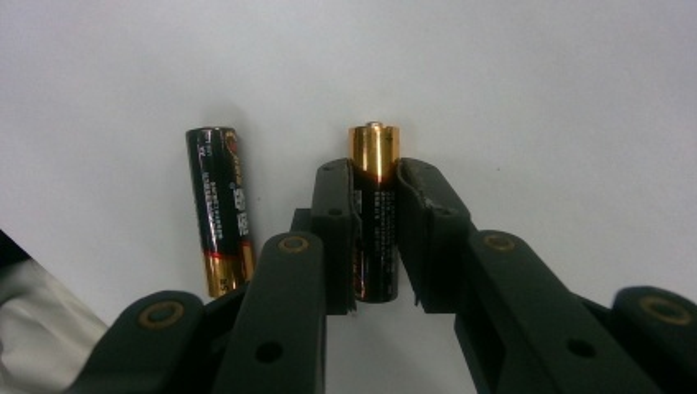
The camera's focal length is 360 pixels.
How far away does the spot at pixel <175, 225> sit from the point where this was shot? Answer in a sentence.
The z-distance from the camera to the spot at pixel <175, 225> is 12 centimetres.
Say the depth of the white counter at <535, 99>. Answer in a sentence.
The camera's distance to the white counter at <535, 99> comes out to 11 centimetres.
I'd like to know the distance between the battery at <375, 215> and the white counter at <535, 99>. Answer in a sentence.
The straight-line distance between the battery at <375, 215> and the white counter at <535, 99> is 6 centimetres.
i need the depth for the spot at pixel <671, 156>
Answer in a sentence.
The distance between the lens and the spot at pixel <671, 156> is 10 centimetres.
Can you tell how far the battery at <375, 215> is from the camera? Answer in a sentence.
Along the camera's viewing axis, the battery at <375, 215> is 9 centimetres out.
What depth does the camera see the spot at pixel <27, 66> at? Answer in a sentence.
The spot at pixel <27, 66> sits 12 centimetres from the camera.
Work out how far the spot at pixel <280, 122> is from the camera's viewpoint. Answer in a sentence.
The spot at pixel <280, 122> sits 11 centimetres from the camera.
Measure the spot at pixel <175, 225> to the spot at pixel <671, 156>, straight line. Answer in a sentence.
The real-world distance between the spot at pixel <175, 225> and the spot at pixel <671, 156> is approximately 15 centimetres.
